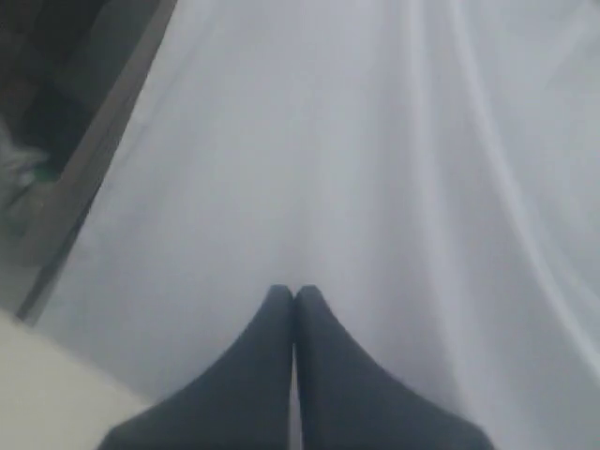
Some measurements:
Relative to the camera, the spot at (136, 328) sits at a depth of 79 centimeters.
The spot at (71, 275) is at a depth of 81 centimeters.
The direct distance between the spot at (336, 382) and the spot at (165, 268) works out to 74 centimeters.
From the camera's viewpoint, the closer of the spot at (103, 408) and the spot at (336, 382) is the spot at (336, 382).
